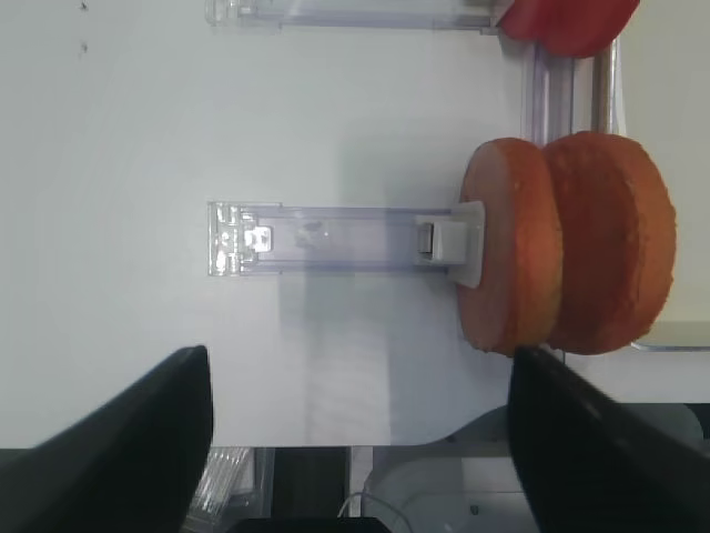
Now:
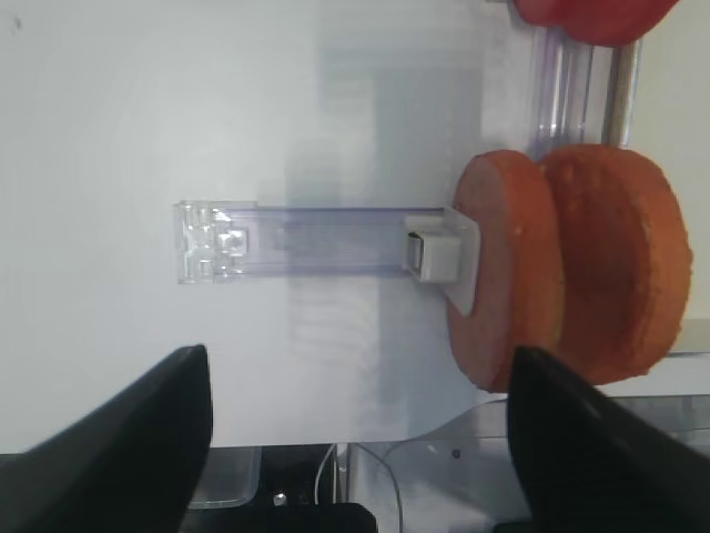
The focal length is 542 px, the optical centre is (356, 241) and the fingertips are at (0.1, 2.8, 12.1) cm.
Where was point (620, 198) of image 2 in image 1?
[606, 164]
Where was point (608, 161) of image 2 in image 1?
[594, 139]
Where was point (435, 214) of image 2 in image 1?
[443, 213]
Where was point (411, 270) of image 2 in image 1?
[422, 260]
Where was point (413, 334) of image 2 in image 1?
[425, 332]
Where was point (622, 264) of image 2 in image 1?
[612, 222]
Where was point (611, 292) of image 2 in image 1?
[607, 252]
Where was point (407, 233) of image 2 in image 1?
[418, 229]
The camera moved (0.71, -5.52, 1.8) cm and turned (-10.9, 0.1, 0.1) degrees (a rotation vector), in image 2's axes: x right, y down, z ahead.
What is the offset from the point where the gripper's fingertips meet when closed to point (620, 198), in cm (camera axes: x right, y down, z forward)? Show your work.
Same point in image 1: (606, 164)
Lens distortion: small
Without the rotation = (606, 164) rotated by (10.9, -0.1, -0.1) degrees = (616, 54)
Shift in y = 54 - 198 = -144 px
Pixels from centre = 54 - 241 = -187 px
Depth = (focal length * move down - pixels from centre * move ahead) / shift = (542 * (-5.52) - (-187) * 1.8) / (-144) = (-2991.84 - (-336.6)) / (-144) = -2655.24 / (-144) = 18.4 cm
Right of the camera = (x - centre x) * depth / focal length = (620 - 356) * 18.4 / 542 = 9.0 cm
Down from the camera = (y - centre y) * depth / focal length = (198 - 241) * 18.4 / 542 = -1.5 cm
Offset = (right, down, depth) - fingertips = (9.0, -1.5, 18.4) - (0.1, 2.8, 12.1) = (8.9, -4.3, 6.3) cm
Between the fingers? no
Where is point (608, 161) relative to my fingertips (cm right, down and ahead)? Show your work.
Same point in image 1: (594, 139)
Lens distortion: small
Without the rotation = (594, 139) rotated by (10.9, -0.1, -0.1) degrees = (606, 27)
Shift in y = 27 - 161 = -134 px
Pixels from centre = 27 - 241 = -214 px
Depth = (focal length * move down - pixels from centre * move ahead) / shift = (542 * (-5.52) - (-214) * 1.8) / (-134) = (-2991.84 - (-385.2)) / (-134) = -2606.64 / (-134) = 19.5 cm
Right of the camera = (x - centre x) * depth / focal length = (608 - 356) * 19.5 / 542 = 9.1 cm
Down from the camera = (y - centre y) * depth / focal length = (161 - 241) * 19.5 / 542 = -2.9 cm
Offset = (right, down, depth) - fingertips = (9.1, -2.9, 19.5) - (0.1, 2.8, 12.1) = (9.0, -5.7, 7.4) cm
Between the fingers? no
